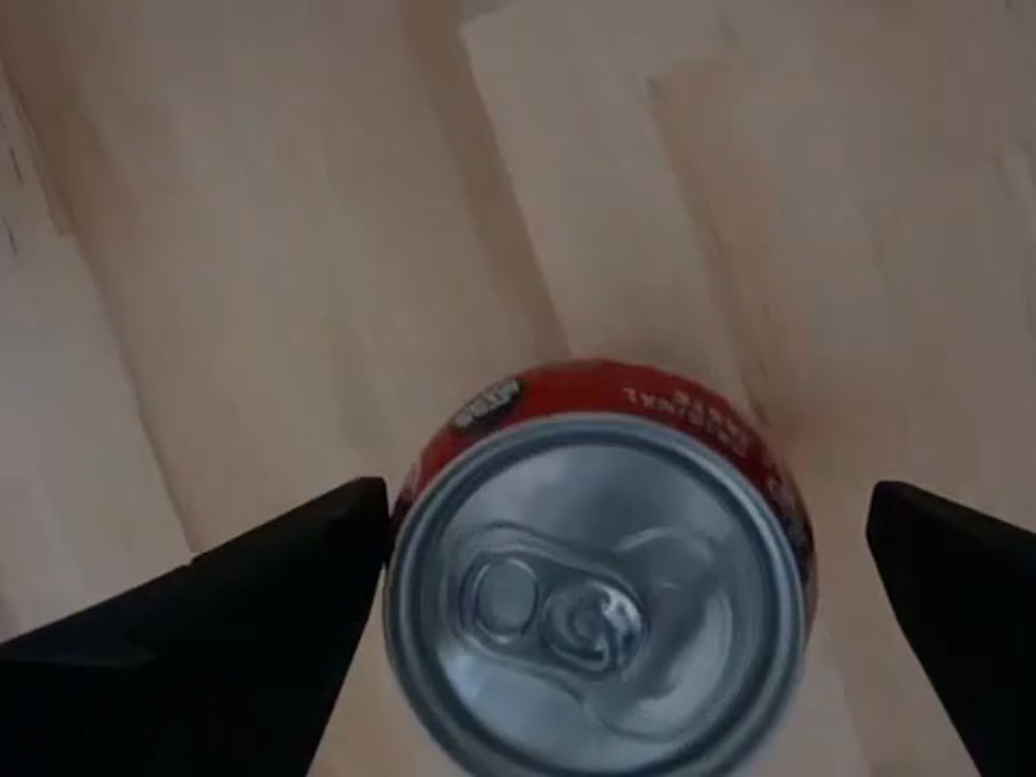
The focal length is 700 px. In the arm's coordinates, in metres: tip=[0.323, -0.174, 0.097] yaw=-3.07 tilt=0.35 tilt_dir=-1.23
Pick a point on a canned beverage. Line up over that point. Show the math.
Canned beverage: pixel (603, 583)
Spot straight below the gripper: (637, 516)
Gap right in the picture ≈ -0.003 m
Gap up in the picture ≈ -0.005 m
Picture right, in the arm's axes = (cos(yaw), sin(yaw)) = (cos(-3.07), sin(-3.07)) = (-0.997, -0.072)
Picture up, in the arm's axes = (-sin(yaw), cos(yaw)) = (0.072, -0.997)
Move = gap right × picture right + gap up × picture up = -0.003 × (-0.997, -0.072) + (-0.005) × (0.072, -0.997) = (0.003, 0.005) m
Goal = tip + move = (0.323, -0.174) + (0.003, 0.005) = (0.326, -0.169) m
Distance to move = √(0.003² + 0.005²) = 0.006 m
Lined up already (within 0.02 m)? 0.006 < 0.02, so yes
